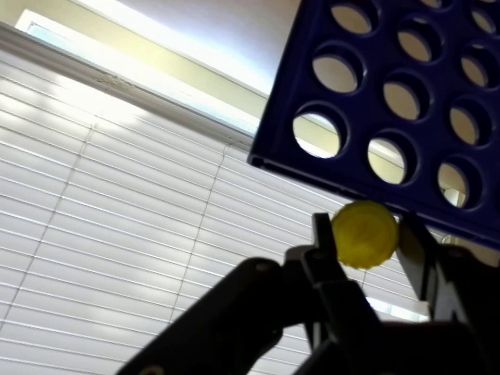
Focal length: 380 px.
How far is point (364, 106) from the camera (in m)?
0.155
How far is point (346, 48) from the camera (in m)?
0.158
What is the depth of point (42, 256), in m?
0.507
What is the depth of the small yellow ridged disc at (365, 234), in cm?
14.7
